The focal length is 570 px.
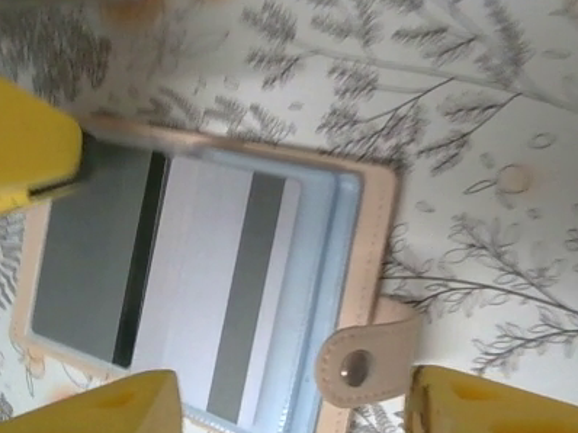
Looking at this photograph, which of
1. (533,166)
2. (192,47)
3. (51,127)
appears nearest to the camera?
(51,127)

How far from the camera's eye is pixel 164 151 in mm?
215

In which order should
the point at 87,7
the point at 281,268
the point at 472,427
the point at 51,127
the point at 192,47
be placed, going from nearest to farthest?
the point at 472,427
the point at 51,127
the point at 281,268
the point at 192,47
the point at 87,7

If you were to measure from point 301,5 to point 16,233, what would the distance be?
0.17m

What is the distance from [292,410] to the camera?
7.49 inches

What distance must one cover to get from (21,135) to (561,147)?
0.484 feet

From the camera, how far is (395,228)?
0.611 ft

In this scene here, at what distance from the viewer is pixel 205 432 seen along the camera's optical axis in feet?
0.71

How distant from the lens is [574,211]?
0.16 meters

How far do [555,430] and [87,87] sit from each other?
0.23 metres

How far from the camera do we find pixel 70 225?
23.4 cm

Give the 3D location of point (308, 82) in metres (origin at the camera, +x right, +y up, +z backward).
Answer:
(0.007, 0.048, -0.200)

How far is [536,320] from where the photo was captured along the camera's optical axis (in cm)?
16.8

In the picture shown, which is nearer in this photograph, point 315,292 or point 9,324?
point 315,292

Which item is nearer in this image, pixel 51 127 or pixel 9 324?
pixel 51 127

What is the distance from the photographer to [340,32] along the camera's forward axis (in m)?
0.20

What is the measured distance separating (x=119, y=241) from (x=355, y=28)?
12.0 centimetres

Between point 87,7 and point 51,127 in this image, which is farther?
point 87,7

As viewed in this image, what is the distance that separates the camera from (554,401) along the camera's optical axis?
0.08 m

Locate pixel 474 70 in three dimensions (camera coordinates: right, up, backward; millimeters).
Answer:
(58, 46, -176)

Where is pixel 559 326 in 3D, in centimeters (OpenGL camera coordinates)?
(7.8, -3.1, -16.5)

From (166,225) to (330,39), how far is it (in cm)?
9.1

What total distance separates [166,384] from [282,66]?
144 millimetres
